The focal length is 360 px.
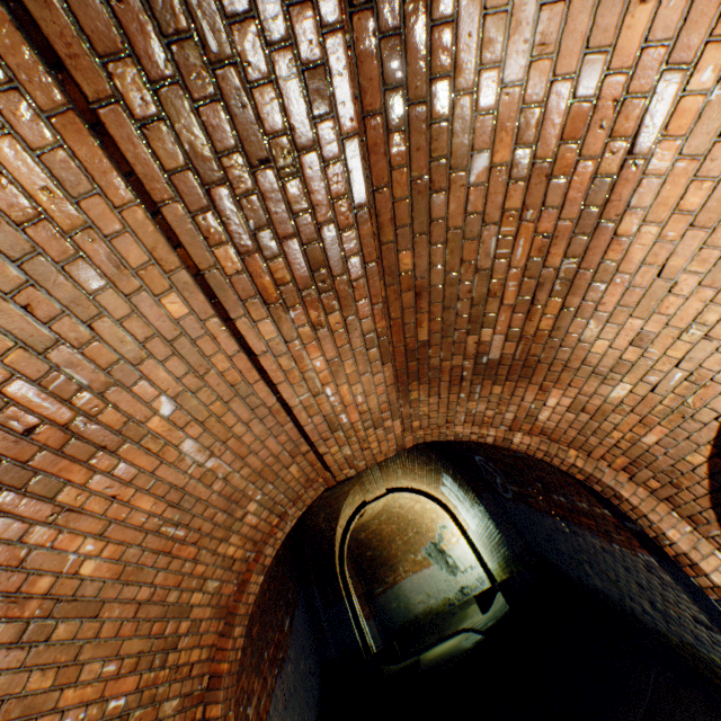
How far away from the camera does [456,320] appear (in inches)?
100

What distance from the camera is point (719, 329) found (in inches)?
77.4

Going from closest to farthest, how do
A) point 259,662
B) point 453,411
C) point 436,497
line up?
point 453,411 < point 259,662 < point 436,497

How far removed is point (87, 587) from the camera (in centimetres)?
189

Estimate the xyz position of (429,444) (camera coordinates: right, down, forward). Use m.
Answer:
(1.74, 2.10, 9.03)

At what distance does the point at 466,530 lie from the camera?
12.1m

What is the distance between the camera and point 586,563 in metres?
5.30

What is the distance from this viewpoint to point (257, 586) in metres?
3.51

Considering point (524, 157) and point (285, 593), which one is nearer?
point (524, 157)

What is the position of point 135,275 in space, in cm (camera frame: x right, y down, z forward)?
(-94, -36, 150)

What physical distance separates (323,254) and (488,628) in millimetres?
9003

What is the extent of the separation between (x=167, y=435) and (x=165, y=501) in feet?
1.64

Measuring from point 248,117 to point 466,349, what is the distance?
214 cm

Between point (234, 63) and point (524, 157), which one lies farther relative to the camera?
point (524, 157)

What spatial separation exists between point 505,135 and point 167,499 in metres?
2.69

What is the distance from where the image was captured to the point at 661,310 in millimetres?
2059

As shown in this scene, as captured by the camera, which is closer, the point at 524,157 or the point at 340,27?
the point at 340,27

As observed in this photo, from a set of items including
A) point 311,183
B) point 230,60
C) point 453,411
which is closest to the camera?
point 230,60

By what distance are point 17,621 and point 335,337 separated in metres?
1.97

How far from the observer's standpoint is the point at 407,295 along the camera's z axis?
2.31m

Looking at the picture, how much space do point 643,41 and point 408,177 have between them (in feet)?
3.02

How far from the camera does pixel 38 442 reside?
1.51 meters

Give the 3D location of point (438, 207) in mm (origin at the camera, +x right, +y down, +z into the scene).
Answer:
(400, -780, 1842)
